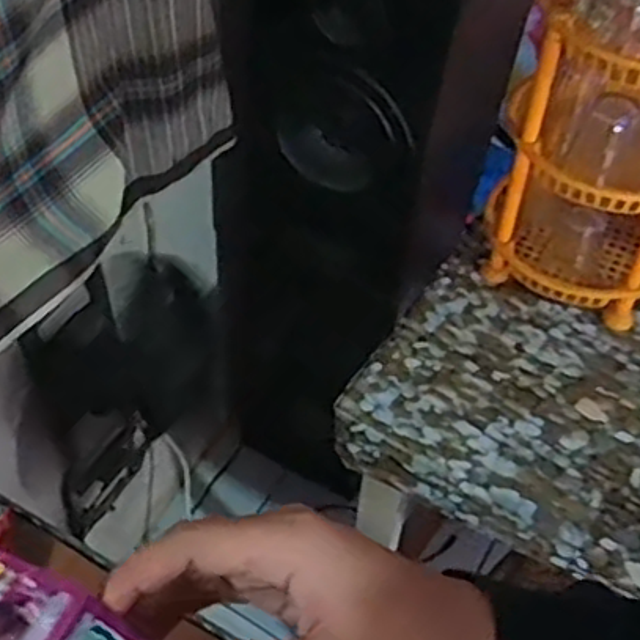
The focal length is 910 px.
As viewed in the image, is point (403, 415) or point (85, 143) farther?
point (403, 415)

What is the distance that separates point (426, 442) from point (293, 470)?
0.917m

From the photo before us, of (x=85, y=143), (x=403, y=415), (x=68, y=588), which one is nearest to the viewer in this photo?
(x=68, y=588)

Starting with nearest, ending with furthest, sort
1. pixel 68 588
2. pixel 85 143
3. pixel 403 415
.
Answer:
pixel 68 588
pixel 85 143
pixel 403 415

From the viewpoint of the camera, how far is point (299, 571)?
34.9cm

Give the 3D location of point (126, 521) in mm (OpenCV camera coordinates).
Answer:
(-355, 369, 1623)

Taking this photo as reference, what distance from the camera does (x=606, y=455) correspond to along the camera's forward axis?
96.0 centimetres

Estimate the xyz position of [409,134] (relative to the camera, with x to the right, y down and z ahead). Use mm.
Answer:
(99, -210, 1059)

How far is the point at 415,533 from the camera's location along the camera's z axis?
1.205 meters

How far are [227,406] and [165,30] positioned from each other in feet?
3.180

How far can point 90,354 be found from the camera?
1160 mm

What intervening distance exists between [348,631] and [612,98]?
2.487 feet

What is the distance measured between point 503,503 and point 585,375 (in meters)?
0.196

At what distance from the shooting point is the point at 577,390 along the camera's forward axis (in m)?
1.007

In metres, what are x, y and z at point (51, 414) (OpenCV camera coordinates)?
(-0.350, 0.123, 1.148)

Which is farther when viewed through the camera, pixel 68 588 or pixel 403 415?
pixel 403 415

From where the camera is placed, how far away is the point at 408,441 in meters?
0.940

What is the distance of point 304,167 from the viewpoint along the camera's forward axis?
47.43 inches

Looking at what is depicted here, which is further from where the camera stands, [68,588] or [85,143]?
[85,143]

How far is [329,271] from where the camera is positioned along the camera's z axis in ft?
4.404

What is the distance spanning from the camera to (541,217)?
1.130 meters

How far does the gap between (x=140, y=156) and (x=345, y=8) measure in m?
0.291

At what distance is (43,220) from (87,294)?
0.388m
